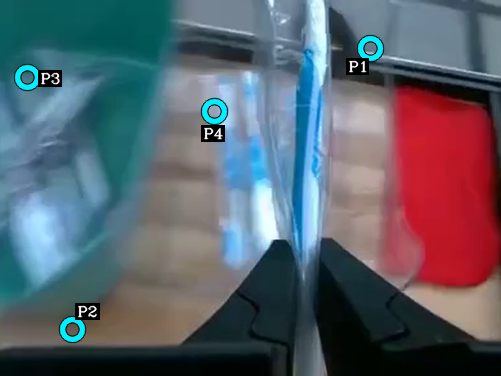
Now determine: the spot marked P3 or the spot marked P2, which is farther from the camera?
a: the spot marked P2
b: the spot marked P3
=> b
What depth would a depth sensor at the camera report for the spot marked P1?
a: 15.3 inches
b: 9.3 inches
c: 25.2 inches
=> a
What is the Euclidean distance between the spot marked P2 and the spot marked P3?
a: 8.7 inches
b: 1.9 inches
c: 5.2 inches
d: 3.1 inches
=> a
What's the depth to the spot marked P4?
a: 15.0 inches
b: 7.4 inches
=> a
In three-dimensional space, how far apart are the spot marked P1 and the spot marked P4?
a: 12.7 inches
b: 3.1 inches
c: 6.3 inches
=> c
